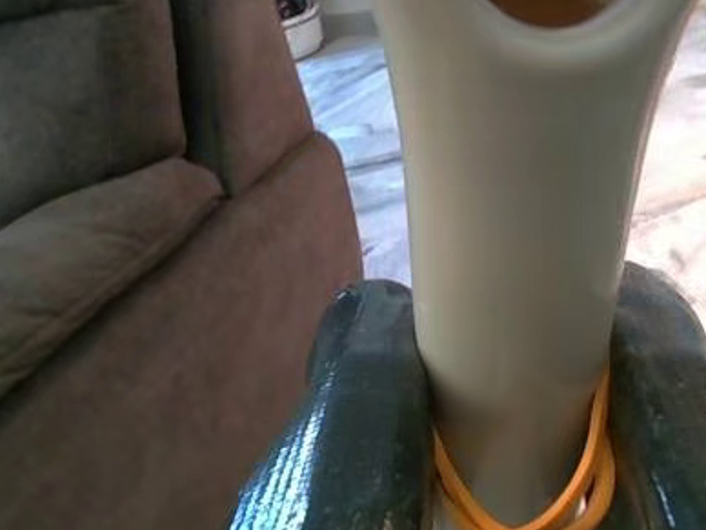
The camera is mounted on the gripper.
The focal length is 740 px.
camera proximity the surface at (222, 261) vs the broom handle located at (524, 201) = the broom handle located at (524, 201)
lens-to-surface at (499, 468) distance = 8 centimetres
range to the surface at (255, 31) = 94 centimetres
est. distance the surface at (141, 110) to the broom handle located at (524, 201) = 87 centimetres
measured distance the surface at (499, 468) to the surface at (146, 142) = 86 centimetres
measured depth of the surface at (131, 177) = 88 centimetres
